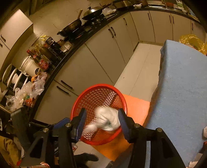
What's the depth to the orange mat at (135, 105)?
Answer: About 34.9cm.
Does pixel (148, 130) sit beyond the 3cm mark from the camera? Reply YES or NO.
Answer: YES
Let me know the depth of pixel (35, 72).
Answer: Somewhere near 53.5cm.
